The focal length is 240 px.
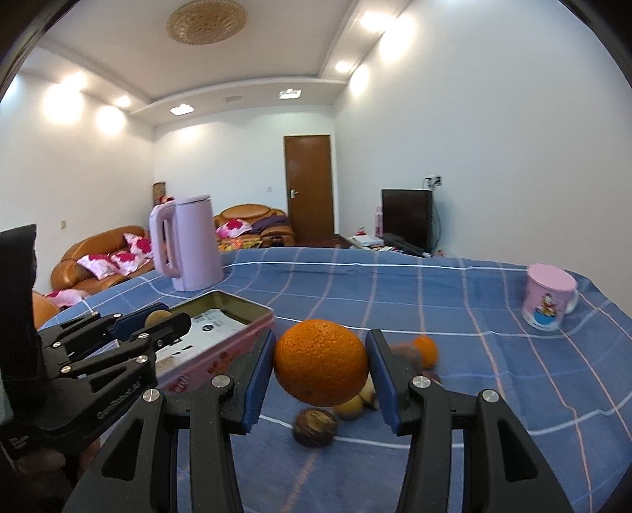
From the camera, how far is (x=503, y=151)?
0.874 meters

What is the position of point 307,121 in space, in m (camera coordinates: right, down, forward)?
(-0.219, -2.830, 3.938)

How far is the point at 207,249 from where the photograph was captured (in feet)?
1.711

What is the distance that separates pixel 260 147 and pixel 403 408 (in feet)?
15.200

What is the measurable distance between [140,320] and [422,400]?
0.648 feet

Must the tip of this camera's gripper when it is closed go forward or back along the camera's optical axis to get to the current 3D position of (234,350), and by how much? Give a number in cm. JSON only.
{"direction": "forward", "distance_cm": 12.5}

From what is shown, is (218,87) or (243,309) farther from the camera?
(218,87)

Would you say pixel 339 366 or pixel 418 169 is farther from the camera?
pixel 418 169

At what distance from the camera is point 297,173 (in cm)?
419.4

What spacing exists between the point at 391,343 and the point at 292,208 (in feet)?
14.056

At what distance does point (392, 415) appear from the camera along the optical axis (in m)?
0.067

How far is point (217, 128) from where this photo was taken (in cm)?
367.7

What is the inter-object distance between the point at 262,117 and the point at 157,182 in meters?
2.371

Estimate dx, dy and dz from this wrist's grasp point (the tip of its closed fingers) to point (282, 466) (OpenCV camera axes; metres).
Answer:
(-0.030, 0.117, 0.014)

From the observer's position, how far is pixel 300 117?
389.2cm

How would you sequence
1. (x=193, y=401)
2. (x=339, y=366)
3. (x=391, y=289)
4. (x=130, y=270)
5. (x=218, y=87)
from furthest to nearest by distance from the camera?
(x=218, y=87)
(x=130, y=270)
(x=391, y=289)
(x=339, y=366)
(x=193, y=401)

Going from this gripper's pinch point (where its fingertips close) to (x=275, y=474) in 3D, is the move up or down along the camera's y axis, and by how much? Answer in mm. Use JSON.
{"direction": "down", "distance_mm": 119}

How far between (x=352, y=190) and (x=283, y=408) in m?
3.604

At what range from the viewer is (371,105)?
7.678 ft

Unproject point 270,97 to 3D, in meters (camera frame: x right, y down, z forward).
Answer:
(-0.839, -3.051, 3.383)

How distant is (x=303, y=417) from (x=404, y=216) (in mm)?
1873

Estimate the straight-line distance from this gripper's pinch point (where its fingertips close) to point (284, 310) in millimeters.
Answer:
286

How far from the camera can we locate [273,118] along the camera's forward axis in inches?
150.17

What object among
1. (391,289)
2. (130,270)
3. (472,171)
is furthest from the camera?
(130,270)

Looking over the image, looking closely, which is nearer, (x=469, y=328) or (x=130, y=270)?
(x=469, y=328)

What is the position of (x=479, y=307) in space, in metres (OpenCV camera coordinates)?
(0.286, 0.064, 0.360)

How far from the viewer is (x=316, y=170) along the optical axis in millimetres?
4241
